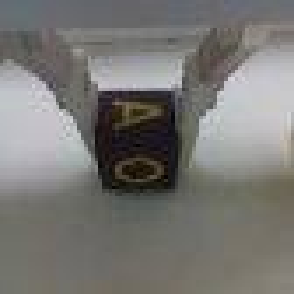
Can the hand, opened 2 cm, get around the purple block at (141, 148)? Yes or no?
no
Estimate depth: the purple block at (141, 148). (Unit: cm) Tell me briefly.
It's roughly 15.8 cm from the lens.
